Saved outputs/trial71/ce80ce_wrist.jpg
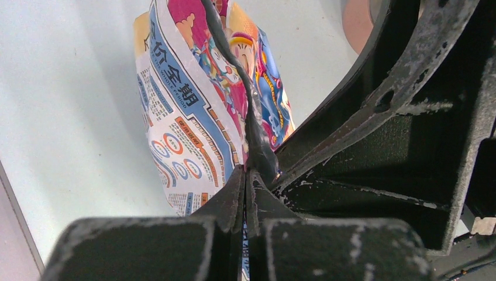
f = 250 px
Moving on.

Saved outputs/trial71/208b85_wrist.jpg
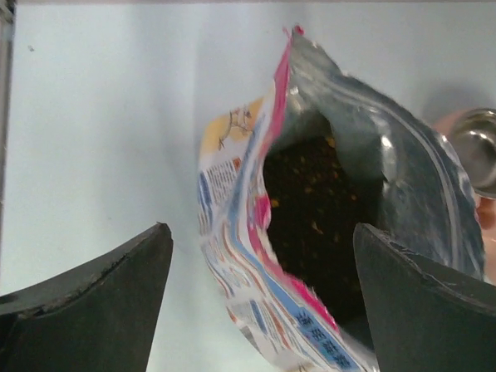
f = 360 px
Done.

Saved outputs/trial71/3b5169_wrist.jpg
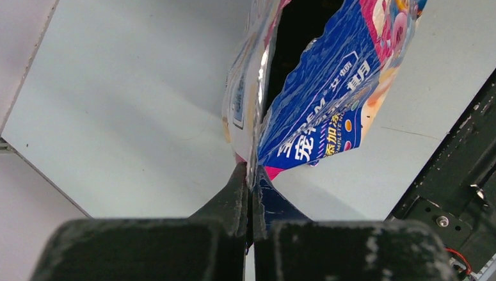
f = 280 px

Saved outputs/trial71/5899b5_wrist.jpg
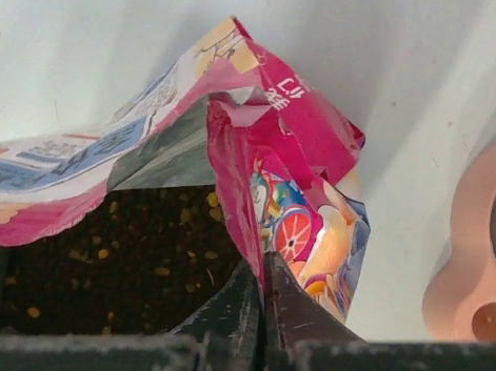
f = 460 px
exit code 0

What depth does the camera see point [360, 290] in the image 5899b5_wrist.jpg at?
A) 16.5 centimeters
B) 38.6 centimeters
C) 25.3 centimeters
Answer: B
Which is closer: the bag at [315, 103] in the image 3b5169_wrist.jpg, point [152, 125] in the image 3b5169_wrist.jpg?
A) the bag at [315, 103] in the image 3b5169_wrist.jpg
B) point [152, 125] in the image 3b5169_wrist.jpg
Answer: A
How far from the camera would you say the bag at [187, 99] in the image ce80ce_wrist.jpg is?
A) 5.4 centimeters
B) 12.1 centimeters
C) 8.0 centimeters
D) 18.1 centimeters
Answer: D
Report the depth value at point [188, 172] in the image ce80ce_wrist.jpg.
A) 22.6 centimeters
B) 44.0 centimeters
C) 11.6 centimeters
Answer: A
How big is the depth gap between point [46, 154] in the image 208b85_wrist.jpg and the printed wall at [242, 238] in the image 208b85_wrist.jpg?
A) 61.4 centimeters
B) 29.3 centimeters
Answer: B
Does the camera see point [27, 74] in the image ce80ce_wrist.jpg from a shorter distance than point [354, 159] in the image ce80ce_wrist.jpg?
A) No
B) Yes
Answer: A
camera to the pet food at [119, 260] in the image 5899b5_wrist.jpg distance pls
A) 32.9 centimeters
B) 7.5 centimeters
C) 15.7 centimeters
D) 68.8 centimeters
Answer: A
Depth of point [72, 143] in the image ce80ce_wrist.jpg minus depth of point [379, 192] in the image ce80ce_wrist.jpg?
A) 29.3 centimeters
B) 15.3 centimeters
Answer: A
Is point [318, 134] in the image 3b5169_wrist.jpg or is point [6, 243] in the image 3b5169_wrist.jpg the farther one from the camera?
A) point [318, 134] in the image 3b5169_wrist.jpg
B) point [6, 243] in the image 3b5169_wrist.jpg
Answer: B
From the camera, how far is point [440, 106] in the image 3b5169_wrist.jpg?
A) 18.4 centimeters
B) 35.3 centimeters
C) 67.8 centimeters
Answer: B
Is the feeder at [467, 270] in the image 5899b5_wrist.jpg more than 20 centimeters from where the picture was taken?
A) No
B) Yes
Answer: B
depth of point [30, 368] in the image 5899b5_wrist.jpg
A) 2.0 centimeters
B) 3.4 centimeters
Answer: B
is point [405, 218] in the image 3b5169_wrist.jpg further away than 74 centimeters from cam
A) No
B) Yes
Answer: A
